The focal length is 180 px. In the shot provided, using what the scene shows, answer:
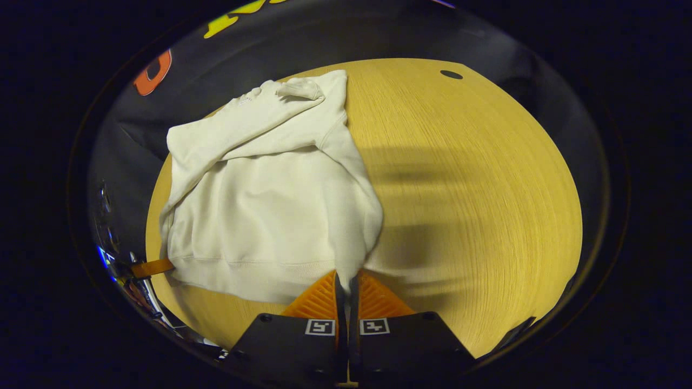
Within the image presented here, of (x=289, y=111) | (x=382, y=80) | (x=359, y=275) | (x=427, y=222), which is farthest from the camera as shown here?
(x=382, y=80)

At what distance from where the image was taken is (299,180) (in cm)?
17.9

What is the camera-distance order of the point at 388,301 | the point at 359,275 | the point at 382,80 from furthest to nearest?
the point at 382,80, the point at 359,275, the point at 388,301

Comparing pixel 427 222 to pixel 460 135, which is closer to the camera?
pixel 427 222

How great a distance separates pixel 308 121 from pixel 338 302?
0.752 ft

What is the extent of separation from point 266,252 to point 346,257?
8.1cm

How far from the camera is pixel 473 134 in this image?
18.0 centimetres

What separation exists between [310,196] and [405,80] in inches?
12.68

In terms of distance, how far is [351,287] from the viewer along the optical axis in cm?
11.6

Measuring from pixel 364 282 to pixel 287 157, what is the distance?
0.173 meters

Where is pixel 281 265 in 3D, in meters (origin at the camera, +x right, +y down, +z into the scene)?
(-0.060, 0.069, 0.142)

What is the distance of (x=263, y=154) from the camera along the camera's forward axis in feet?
0.661

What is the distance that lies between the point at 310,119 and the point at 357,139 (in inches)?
2.86

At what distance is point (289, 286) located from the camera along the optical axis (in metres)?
0.137

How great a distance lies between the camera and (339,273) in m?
0.127

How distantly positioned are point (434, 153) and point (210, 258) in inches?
12.26

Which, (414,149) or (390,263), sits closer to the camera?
(390,263)

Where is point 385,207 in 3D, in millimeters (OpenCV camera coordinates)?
(38, 9, 164)

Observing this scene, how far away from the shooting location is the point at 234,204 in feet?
0.570

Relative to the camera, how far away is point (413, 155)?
182mm

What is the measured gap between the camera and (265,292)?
136mm

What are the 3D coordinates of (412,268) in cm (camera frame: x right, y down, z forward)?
(5.9, 7.1, 13.6)
